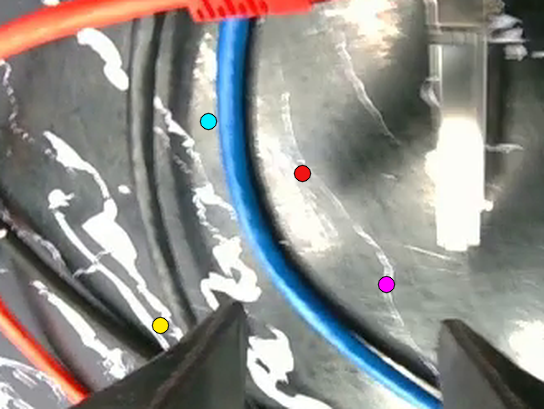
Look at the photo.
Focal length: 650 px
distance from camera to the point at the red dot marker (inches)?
6.2
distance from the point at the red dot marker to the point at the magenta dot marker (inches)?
1.5
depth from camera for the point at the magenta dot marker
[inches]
6.5
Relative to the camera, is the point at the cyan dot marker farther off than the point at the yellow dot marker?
no
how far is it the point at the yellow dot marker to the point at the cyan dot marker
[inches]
3.5
